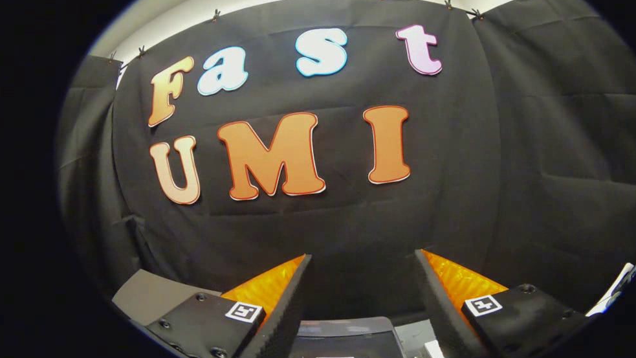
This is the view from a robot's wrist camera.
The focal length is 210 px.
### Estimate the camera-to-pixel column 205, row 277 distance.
87.0 centimeters

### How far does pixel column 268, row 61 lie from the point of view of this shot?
68.5 centimeters

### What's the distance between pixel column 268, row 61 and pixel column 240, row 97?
19.5 centimeters

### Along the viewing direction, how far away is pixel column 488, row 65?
63.7 centimeters

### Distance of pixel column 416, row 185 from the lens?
78.4 centimeters

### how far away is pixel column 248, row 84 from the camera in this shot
70.3 centimeters

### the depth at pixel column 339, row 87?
71.0 centimeters

